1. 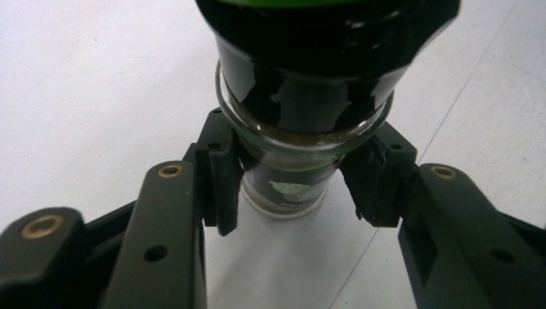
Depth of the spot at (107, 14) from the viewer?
7.0 inches.

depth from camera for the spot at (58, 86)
6.0 inches.

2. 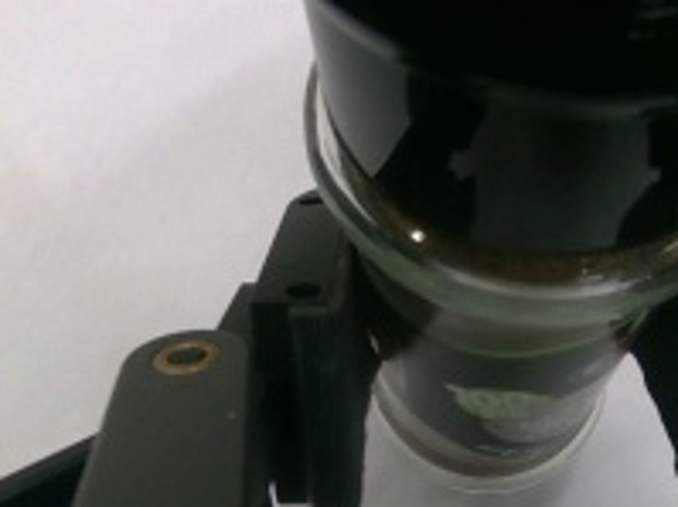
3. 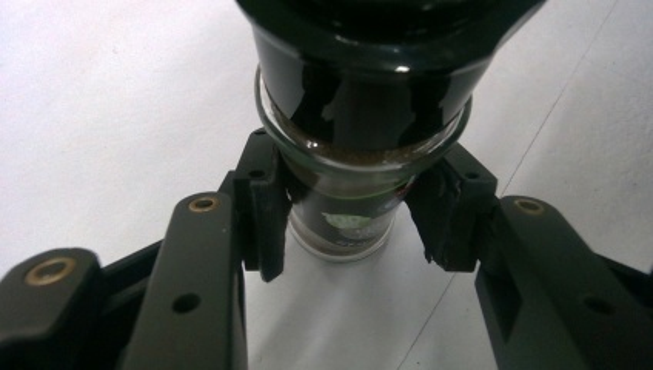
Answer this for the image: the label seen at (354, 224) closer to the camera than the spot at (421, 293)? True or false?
True.

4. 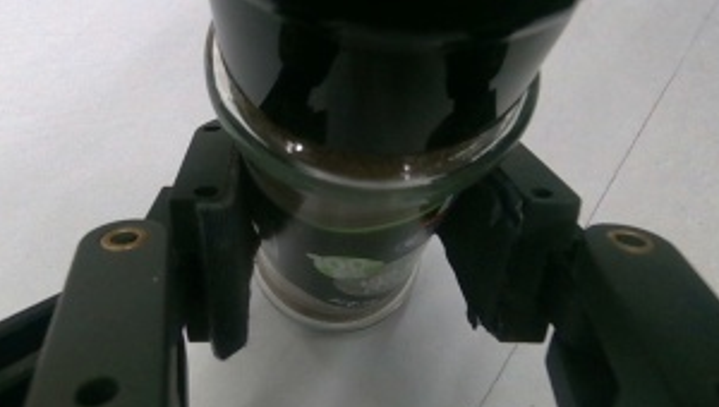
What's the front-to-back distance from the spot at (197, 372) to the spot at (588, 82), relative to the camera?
2.0 inches.

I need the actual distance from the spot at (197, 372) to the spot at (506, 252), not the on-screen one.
3.3 inches.

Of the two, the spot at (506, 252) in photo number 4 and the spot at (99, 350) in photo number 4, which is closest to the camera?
The spot at (99, 350) in photo number 4.

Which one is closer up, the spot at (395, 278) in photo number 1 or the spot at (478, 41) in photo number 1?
The spot at (395, 278) in photo number 1.

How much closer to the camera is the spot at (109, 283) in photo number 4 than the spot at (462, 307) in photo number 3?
3.0 inches.

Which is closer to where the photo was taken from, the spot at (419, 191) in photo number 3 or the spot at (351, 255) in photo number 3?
The spot at (419, 191) in photo number 3.

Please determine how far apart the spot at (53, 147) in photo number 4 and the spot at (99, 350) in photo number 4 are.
5.0 inches.

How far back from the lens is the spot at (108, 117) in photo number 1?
5.8 inches.

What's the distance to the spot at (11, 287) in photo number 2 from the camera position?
6.2 inches.

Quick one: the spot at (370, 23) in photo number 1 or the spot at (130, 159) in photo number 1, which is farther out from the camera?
The spot at (130, 159) in photo number 1.

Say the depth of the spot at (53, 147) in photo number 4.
5.5 inches.

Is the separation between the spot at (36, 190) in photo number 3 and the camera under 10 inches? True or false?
True.

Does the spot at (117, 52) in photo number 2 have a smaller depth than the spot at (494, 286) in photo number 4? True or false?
False.

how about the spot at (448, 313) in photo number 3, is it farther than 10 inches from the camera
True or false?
False.

